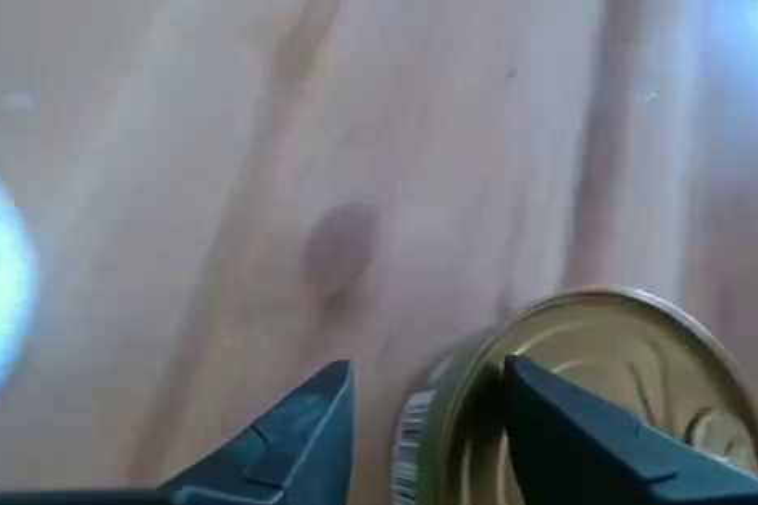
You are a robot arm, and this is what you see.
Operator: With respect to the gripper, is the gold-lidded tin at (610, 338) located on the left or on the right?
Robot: right
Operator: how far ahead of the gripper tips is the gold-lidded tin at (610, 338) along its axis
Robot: 6 mm
